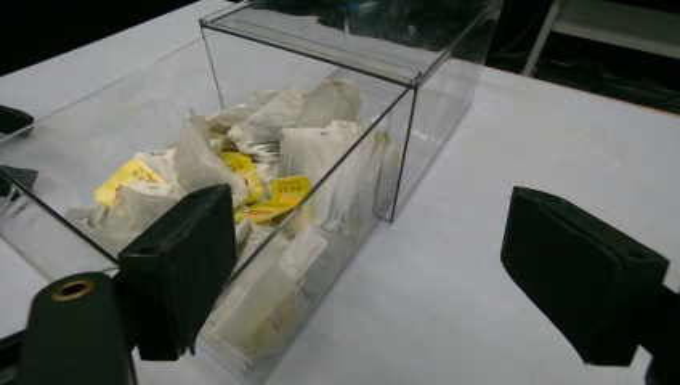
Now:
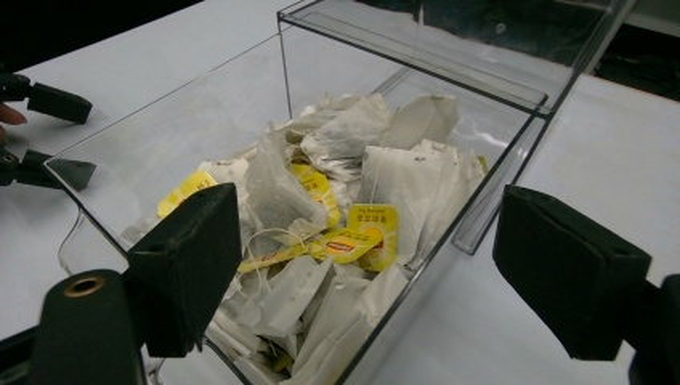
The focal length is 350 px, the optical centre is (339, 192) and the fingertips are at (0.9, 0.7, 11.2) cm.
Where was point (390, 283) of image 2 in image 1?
[305, 239]
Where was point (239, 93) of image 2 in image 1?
[173, 95]
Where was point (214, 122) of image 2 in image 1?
[150, 121]
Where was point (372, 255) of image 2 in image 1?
[294, 222]
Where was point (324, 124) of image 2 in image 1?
[250, 115]
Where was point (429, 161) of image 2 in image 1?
[331, 134]
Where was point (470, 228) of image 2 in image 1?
[388, 198]
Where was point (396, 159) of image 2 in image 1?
[306, 136]
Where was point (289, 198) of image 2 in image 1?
[213, 174]
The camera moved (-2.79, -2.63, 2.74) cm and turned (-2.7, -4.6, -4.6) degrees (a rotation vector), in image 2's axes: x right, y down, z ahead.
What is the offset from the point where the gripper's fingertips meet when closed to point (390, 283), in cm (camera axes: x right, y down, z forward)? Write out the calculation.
Match in image 1: (305, 239)
Lens distortion: small
With the camera's turn undone = (305, 239) rotated by (2.7, 4.6, 4.6) degrees = (330, 220)
Shift in y = 220 - 283 = -63 px
Pixels from centre = 220 - 192 = 28 px
Depth = (focal length * move down - pixels from centre * move ahead) / shift = (350 * (-2.63) - 28 * 2.74) / (-63) = (-920.5 - 76.72) / (-63) = -997.22 / (-63) = 15.8 cm
Right of the camera = (x - centre x) * depth / focal length = (390 - 339) * 15.8 / 350 = 2.3 cm
Down from the camera = (y - centre y) * depth / focal length = (283 - 192) * 15.8 / 350 = 4.1 cm
From the fingertips = (right, down, depth) - fingertips = (2.3, 4.1, 15.8) - (0.9, 0.7, 11.2) = (1.4, 3.4, 4.6) cm
Between the fingers? no
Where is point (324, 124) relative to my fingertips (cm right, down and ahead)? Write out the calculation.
Match in image 1: (250, 115)
Lens distortion: small
With the camera's turn undone = (250, 115) rotated by (2.7, 4.6, 4.6) degrees = (286, 93)
Shift in x = 286 - 324 = -38 px
Pixels from centre = 286 - 339 = -53 px
Depth = (focal length * move right - pixels from centre * move ahead) / shift = (350 * (-2.79) - (-53) * 2.74) / (-38) = (-976.5 - (-145.22)) / (-38) = -831.28 / (-38) = 21.9 cm
Right of the camera = (x - centre x) * depth / focal length = (324 - 339) * 21.9 / 350 = -0.9 cm
Down from the camera = (y - centre y) * depth / focal length = (124 - 192) * 21.9 / 350 = -4.3 cm
From the fingertips = (right, down, depth) - fingertips = (-0.9, -4.3, 21.9) - (0.9, 0.7, 11.2) = (-1.8, -5.0, 10.7) cm
Between the fingers? no
